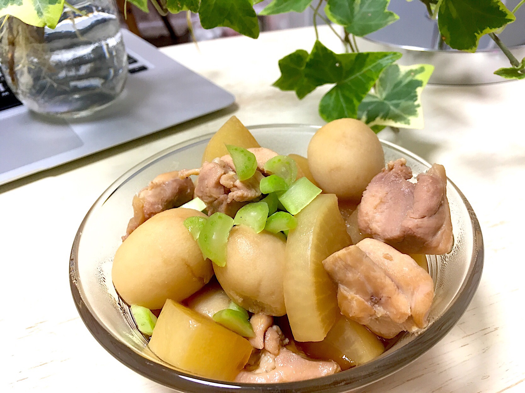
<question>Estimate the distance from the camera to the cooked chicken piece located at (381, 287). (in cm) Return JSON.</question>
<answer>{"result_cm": 18.8}</answer>
